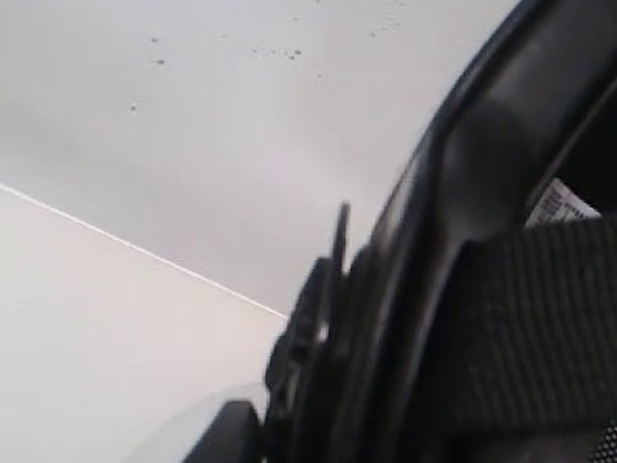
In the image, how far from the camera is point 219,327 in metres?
0.99

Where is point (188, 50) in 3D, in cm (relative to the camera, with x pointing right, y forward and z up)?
(-10.1, 65.1, 15.2)

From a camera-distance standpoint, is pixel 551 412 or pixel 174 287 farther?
pixel 174 287

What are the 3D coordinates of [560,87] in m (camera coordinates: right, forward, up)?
(0.025, 0.076, 0.014)

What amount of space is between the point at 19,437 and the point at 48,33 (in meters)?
0.48

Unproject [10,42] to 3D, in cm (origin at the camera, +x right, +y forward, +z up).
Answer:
(-27.2, 71.7, 17.2)

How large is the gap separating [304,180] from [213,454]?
2.236 feet

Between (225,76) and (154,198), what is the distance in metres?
0.27

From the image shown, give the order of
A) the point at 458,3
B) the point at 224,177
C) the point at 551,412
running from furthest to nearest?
the point at 224,177 > the point at 458,3 > the point at 551,412

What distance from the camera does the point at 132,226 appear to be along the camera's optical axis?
97.8cm

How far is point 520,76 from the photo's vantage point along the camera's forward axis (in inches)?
2.98

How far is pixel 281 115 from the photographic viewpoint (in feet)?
2.27

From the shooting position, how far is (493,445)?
2.65 inches

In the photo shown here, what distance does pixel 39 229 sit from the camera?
950 mm

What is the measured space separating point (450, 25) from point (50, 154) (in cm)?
51.6

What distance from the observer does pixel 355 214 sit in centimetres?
80.0

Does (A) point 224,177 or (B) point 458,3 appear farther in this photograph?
(A) point 224,177

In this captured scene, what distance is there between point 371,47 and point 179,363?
0.54 m

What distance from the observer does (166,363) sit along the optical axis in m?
0.97

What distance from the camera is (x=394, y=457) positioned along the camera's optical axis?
0.243ft

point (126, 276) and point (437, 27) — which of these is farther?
point (126, 276)

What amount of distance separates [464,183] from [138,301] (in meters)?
0.93

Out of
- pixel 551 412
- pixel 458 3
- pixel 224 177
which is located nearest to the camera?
pixel 551 412
